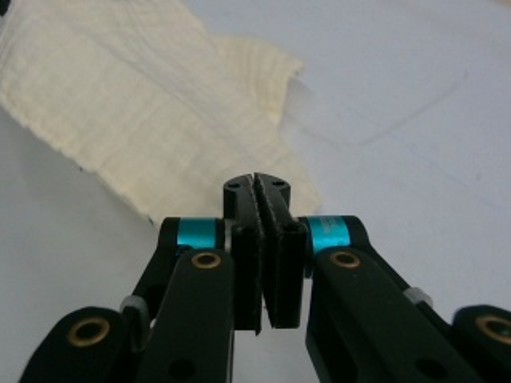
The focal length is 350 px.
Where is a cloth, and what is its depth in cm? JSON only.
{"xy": [147, 96], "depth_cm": 16.2}
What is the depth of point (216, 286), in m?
0.063
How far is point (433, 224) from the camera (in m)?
0.171
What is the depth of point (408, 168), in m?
0.193
